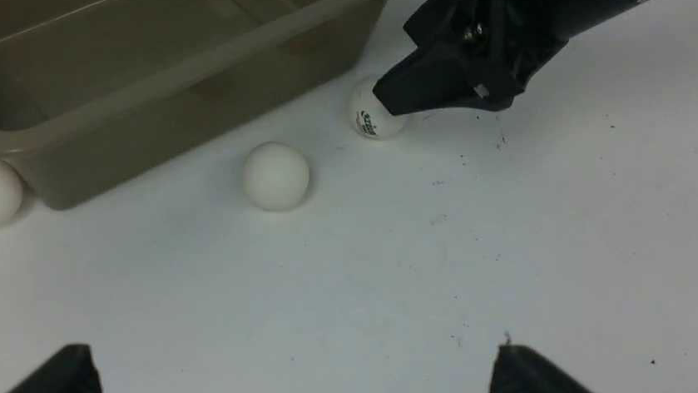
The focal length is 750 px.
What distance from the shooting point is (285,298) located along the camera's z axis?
0.409 m

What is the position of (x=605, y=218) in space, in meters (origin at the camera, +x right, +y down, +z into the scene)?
(0.155, 0.014, 0.477)

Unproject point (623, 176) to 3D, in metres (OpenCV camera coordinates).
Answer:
(0.175, -0.012, 0.503)

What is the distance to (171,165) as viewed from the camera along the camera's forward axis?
464 mm

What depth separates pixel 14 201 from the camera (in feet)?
1.338

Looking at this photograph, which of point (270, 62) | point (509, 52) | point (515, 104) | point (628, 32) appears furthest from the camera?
point (628, 32)

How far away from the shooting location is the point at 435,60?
383mm

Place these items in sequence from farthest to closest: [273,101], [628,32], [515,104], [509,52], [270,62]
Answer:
[628,32], [515,104], [273,101], [270,62], [509,52]

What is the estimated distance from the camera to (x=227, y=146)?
1.577ft

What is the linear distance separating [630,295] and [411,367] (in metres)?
0.138

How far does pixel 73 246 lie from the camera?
16.33 inches

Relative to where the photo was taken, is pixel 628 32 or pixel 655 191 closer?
pixel 655 191

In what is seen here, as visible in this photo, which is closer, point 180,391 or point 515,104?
point 180,391

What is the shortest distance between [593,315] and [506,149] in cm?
13.0

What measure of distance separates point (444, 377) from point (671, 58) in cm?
34.3

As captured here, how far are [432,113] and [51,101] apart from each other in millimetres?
256

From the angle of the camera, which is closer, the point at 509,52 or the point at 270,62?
the point at 509,52

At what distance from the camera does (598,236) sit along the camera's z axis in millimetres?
467

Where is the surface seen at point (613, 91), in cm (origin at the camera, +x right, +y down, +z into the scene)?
(18.8, -7.5, 56.2)

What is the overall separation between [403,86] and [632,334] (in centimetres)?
18.3

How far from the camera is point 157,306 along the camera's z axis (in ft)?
1.299

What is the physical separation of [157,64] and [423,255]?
230 millimetres

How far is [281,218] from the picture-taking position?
44.7 centimetres
